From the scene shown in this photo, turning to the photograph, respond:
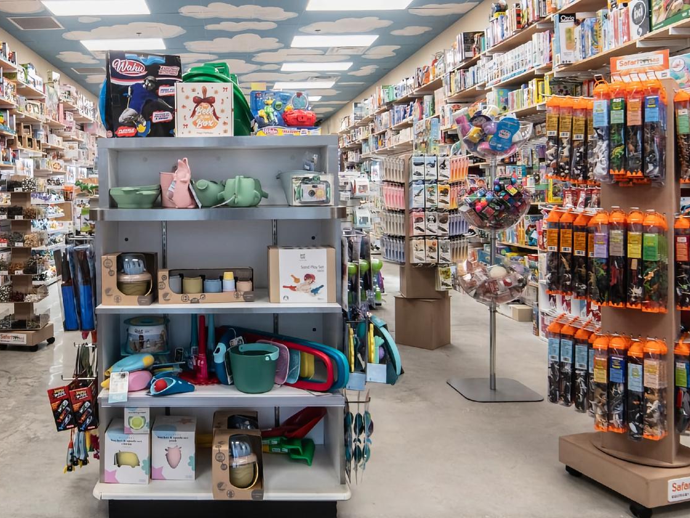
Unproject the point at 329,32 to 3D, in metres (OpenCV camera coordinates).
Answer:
(-0.23, -3.38, 9.78)

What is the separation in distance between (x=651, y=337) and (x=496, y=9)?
200 inches

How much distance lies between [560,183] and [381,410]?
2763 millimetres

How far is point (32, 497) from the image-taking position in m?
2.79

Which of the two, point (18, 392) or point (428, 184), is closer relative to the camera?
point (18, 392)

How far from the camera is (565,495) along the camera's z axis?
8.99 ft

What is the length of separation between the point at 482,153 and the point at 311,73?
32.3 ft

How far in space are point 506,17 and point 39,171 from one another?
24.6ft

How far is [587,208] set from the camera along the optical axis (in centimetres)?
275

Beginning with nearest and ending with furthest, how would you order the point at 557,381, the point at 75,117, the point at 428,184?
1. the point at 557,381
2. the point at 428,184
3. the point at 75,117

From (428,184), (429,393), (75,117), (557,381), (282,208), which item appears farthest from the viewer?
(75,117)

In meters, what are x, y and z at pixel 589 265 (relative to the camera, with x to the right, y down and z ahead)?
(1.03, 0.03, 2.72)

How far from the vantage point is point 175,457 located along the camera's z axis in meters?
2.55

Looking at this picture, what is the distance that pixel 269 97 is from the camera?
255 cm

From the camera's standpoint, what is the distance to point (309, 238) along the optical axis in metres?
2.75

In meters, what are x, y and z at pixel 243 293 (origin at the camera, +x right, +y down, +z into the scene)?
(-0.38, 0.13, 2.47)

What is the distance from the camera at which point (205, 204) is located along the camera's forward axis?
2427 mm

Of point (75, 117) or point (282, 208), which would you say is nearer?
point (282, 208)

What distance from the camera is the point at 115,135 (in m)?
2.48

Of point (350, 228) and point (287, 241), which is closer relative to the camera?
point (287, 241)

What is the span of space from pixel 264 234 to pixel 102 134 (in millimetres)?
13272

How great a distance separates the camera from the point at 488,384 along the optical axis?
4349mm

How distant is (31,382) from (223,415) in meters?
2.59
